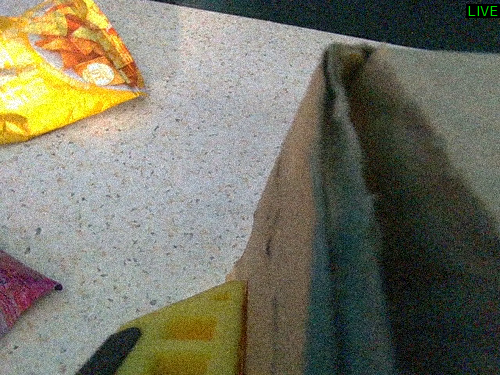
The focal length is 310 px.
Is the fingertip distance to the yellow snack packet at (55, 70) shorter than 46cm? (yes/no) yes
